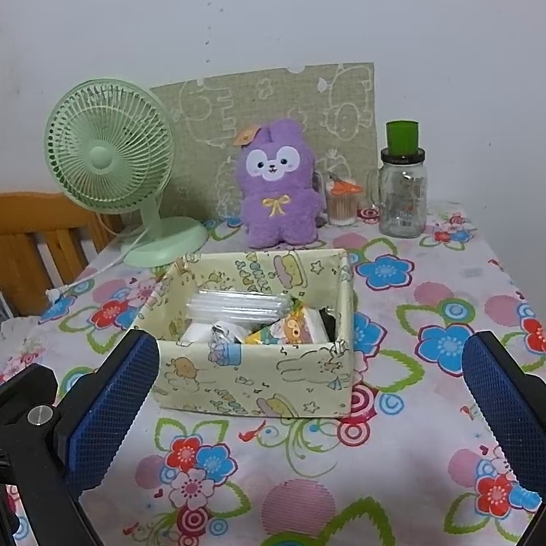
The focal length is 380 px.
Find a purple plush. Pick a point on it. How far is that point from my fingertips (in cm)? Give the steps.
Where the fingertips would meet: pixel (312, 332), depth ≈ 12.9 cm
Purple plush: pixel (280, 201), depth ≈ 60.5 cm
Ahead = object depth - fingertip depth = 60.5 - 12.9 = 47.6 cm
Right of the fingertips ≈ -4.8 cm
Down from the fingertips ≈ -7.8 cm
Distance = sqrt(ahead^2 + right^2 + down^2) = sqrt(47.6^2 + (-4.8)^2 + (-7.8)^2) = 48.5 cm
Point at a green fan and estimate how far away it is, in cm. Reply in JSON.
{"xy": [108, 132], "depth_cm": 46.7}
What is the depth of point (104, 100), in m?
0.454
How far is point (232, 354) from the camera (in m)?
0.278
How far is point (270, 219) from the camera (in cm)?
60.6
